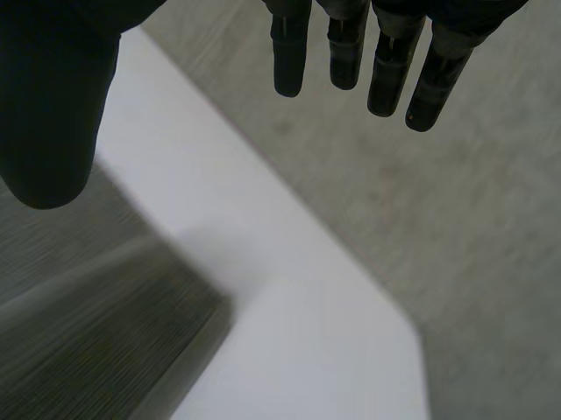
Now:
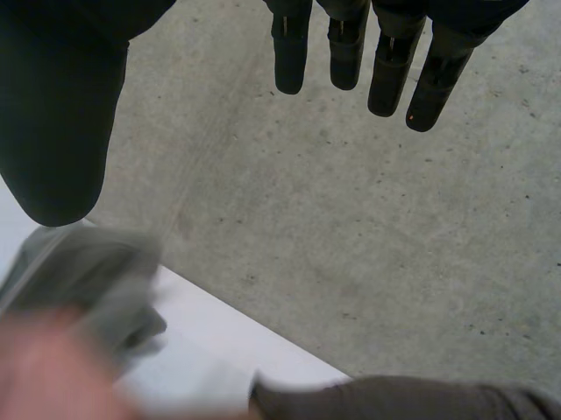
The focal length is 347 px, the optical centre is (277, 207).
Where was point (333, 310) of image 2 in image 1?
[363, 187]
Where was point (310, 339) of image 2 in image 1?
[327, 210]
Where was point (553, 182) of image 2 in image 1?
out of view
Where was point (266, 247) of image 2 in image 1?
[314, 94]
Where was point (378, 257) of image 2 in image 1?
[437, 142]
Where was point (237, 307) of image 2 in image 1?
[261, 154]
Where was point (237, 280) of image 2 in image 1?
[269, 124]
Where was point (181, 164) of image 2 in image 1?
out of view
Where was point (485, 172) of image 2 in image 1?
out of view
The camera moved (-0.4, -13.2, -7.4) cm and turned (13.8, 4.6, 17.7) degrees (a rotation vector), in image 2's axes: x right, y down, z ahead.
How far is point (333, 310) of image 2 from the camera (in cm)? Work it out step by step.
In image 1: (363, 187)
Lens distortion: small
With the camera's turn undone = (363, 187) rotated by (-13.8, -4.6, -17.7) degrees = (338, 249)
Shift in y = 249 - 310 = -61 px
Pixels from centre = 249 - 207 = 42 px
Depth = (focal length × move down - pixels from centre × move ahead) / shift = (347 × (-13.2) - 42 × (-7.4)) / (-61) = (-4580.4 - (-310.8)) / (-61) = -4269.6 / (-61) = 70.0 cm
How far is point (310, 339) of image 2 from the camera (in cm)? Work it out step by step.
In image 1: (327, 210)
Lens distortion: small
With the camera's turn undone = (327, 210) rotated by (-13.8, -4.6, -17.7) degrees = (312, 282)
Shift in y = 282 - 339 = -57 px
Pixels from centre = 282 - 207 = 75 px
Depth = (focal length × move down - pixels from centre × move ahead) / shift = (347 × (-13.2) - 75 × (-7.4)) / (-57) = (-4580.4 - (-555)) / (-57) = -4025.4 / (-57) = 70.6 cm
